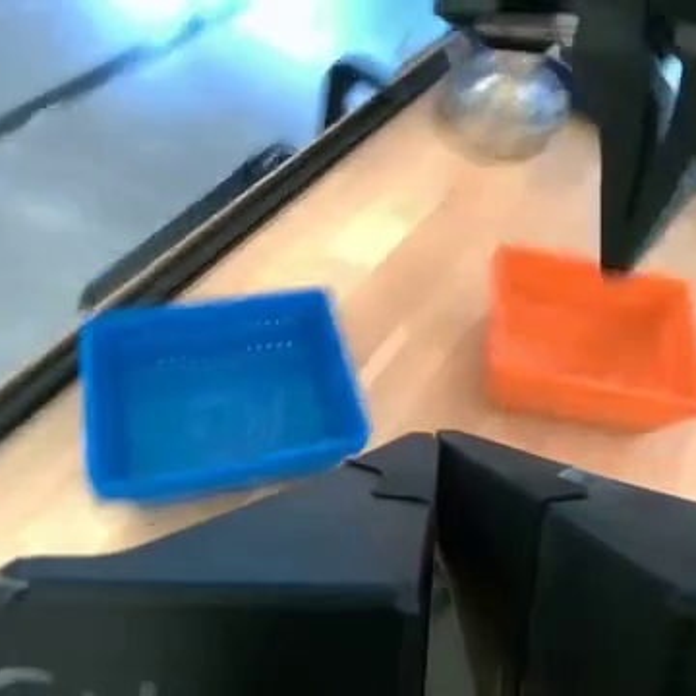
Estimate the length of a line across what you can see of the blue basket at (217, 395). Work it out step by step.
Real span ≈ 15.5 cm
Opposite edges: (84, 413), (357, 379)
Apparent span = √((357 - 84)² + (413 - 379)²) = 275 px
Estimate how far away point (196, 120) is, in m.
1.848
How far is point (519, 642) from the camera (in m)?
0.063
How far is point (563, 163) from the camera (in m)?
0.652
